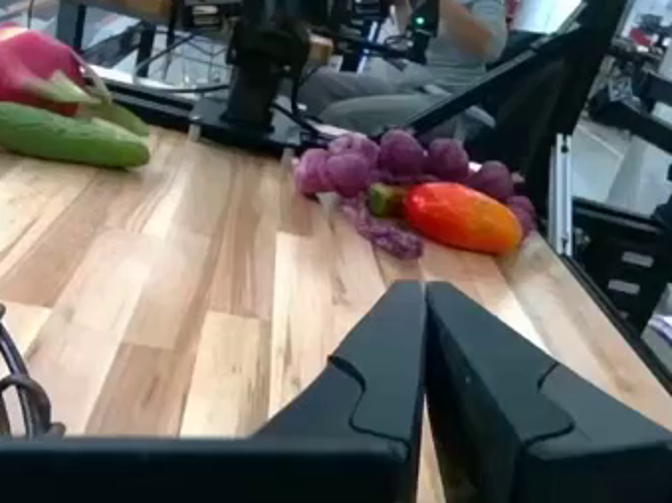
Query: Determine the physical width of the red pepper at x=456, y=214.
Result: Approx. 2in.
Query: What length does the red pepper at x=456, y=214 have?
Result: Approx. 5in.
